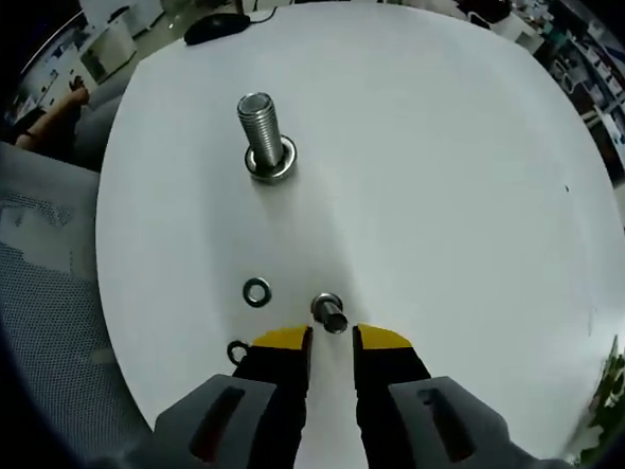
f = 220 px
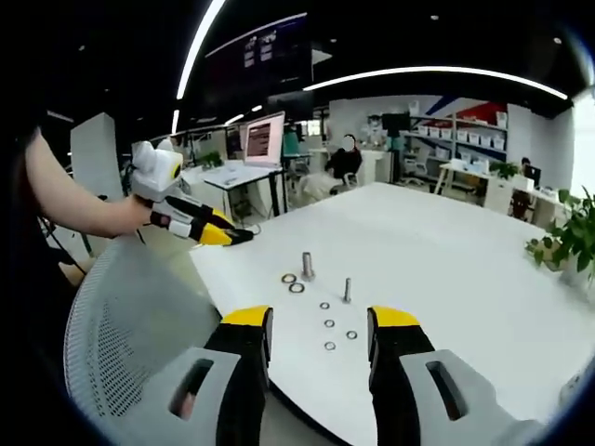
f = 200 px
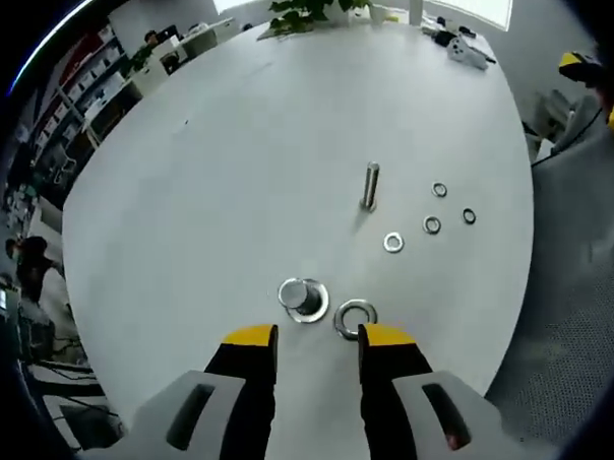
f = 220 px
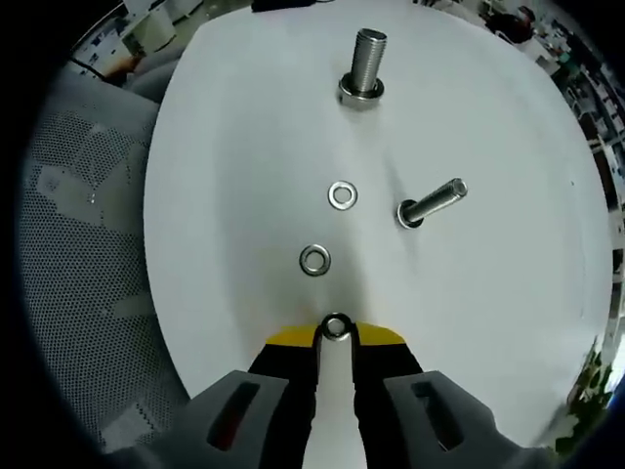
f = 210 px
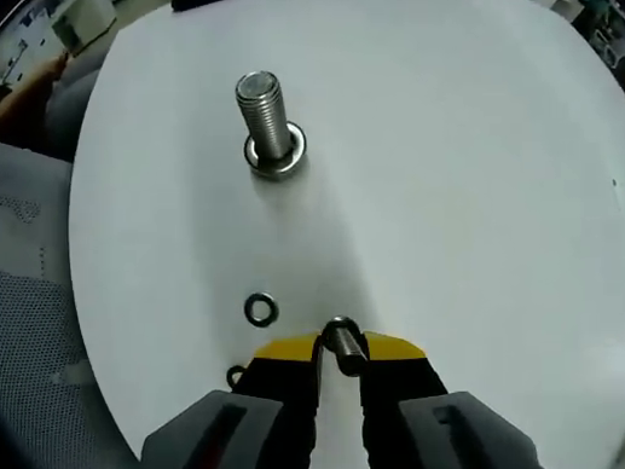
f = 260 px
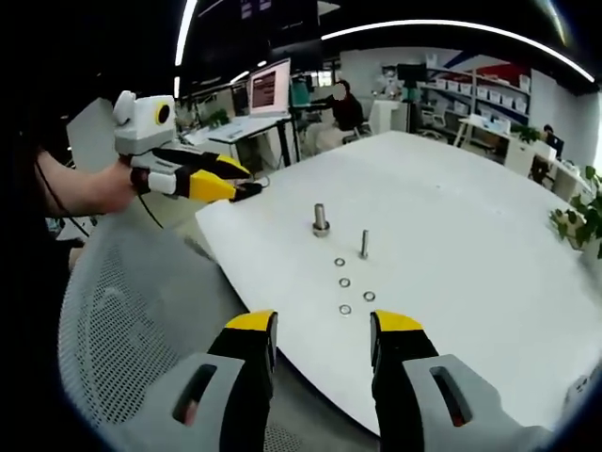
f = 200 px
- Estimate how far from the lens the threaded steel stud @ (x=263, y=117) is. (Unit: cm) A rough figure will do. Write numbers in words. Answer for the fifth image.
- ten centimetres
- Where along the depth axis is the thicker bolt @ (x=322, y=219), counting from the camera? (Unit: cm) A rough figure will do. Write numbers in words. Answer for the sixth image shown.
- thirty-eight centimetres
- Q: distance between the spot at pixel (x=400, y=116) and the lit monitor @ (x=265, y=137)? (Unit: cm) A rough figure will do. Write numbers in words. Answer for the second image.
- three hundred seventy-seven centimetres
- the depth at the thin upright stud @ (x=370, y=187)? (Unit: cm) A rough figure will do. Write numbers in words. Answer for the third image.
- seventeen centimetres
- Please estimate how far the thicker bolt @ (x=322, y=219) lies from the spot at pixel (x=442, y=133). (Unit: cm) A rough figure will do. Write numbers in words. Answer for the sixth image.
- four hundred sixty-six centimetres
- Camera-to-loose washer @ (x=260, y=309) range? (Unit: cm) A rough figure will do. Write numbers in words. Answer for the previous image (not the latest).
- thirteen centimetres
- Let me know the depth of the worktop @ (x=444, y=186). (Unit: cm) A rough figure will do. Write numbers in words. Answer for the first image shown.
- fifteen centimetres
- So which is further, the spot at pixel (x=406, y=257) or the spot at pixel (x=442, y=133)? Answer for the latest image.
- the spot at pixel (x=442, y=133)
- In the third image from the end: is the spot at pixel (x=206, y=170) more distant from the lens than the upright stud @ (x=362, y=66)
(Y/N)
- Y
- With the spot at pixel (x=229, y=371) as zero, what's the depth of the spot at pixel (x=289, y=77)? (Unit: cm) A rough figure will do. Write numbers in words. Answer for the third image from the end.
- three centimetres
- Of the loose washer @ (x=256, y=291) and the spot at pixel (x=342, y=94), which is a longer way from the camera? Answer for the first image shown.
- the spot at pixel (x=342, y=94)
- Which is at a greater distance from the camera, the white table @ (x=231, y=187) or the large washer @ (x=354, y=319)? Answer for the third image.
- the white table
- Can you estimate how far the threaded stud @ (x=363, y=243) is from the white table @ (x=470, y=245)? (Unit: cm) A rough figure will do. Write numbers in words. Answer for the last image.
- twenty-four centimetres
